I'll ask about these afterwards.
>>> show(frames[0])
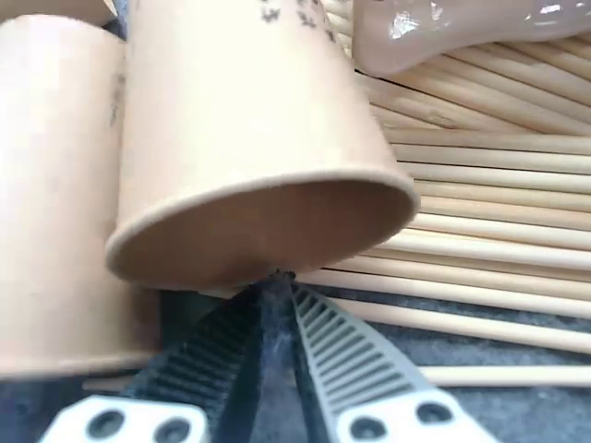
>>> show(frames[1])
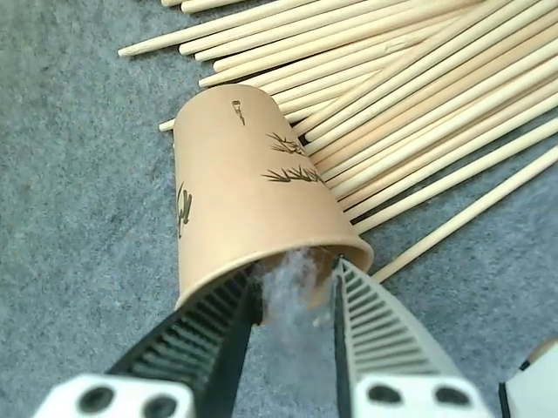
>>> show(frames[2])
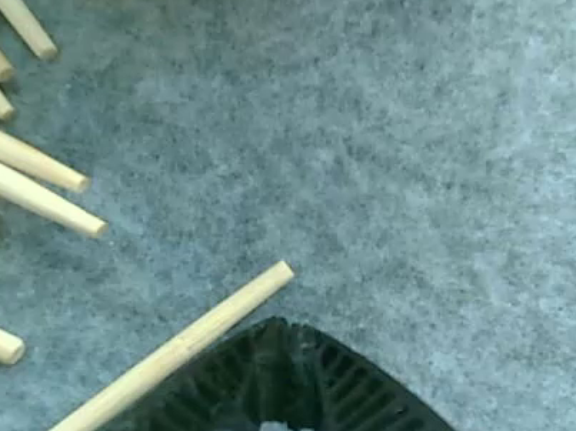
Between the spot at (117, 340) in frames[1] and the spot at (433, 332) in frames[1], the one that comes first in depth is the spot at (433, 332) in frames[1].
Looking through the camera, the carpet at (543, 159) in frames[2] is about 5.7 in away.
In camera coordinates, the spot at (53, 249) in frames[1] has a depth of 10.4 in.
